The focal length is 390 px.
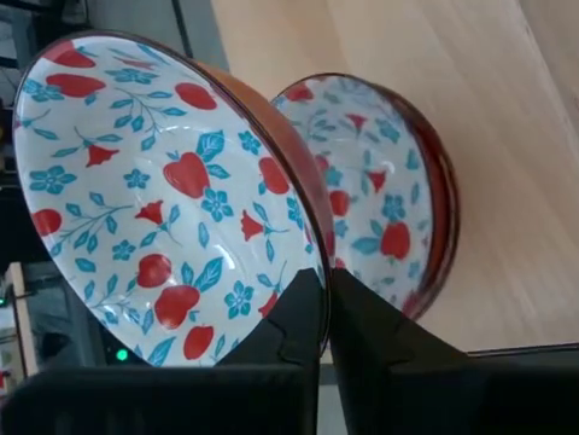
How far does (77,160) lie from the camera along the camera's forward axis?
0.487 ft

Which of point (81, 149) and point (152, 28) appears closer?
point (81, 149)

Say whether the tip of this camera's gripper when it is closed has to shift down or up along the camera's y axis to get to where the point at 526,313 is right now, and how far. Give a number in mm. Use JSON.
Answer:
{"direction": "down", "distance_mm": 23}

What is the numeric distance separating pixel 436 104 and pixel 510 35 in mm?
42

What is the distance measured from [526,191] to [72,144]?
189 mm

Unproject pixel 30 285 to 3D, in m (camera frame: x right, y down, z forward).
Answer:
(-1.841, 0.486, 2.751)

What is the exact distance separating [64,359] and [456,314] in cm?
323.8

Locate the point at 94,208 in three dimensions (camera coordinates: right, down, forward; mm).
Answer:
(-78, -4, 155)

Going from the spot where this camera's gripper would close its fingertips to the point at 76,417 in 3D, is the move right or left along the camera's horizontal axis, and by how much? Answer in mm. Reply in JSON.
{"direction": "left", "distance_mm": 30}

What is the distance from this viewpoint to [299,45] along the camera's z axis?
0.871 feet

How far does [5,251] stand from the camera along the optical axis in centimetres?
311.5

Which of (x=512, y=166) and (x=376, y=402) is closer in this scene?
(x=376, y=402)

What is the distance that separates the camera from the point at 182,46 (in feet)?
7.54

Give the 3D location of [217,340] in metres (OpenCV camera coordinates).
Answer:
(-0.027, 0.046, 0.146)

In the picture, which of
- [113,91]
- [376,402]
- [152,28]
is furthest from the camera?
[152,28]

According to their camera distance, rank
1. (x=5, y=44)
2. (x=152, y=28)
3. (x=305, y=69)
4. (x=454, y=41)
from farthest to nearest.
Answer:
(x=5, y=44) > (x=152, y=28) > (x=305, y=69) > (x=454, y=41)

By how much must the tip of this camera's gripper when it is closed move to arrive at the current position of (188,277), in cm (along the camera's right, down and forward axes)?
(-5.1, 0.4, 5.0)

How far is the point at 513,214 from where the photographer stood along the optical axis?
0.579ft

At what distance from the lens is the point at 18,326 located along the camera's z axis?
256.3 centimetres

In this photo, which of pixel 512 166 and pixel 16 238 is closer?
pixel 512 166

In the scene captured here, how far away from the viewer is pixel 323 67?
0.25 m

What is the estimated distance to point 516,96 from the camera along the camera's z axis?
17.2 cm

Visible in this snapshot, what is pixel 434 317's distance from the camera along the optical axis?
0.21m

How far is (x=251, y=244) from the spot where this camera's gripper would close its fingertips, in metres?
0.05

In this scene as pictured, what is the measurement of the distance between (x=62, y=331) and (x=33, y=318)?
212mm

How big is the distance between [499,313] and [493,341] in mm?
15

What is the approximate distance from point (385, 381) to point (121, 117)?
5.05 inches
